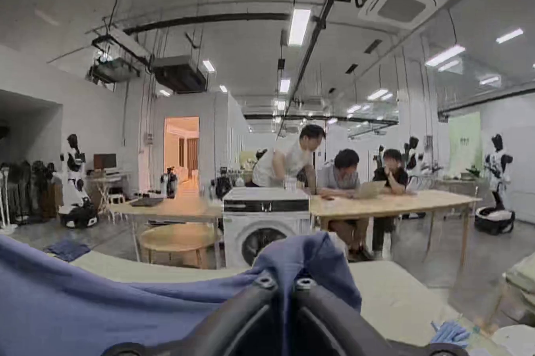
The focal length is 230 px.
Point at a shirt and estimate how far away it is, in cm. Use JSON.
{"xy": [328, 178], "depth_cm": 235.1}
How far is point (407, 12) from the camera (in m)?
2.458
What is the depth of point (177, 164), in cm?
635.6
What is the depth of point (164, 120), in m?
6.075
